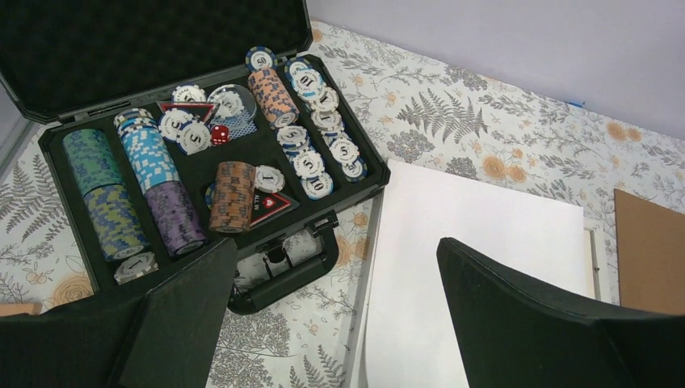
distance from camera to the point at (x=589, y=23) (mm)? Around 495 mm.
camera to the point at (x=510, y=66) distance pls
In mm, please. That's 586 mm.
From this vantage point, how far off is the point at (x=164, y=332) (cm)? I'd say 8.7 cm.
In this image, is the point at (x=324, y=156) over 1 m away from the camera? no
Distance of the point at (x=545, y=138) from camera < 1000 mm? yes
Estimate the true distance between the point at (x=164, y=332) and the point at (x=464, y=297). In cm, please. That's roughly 9.2 cm.
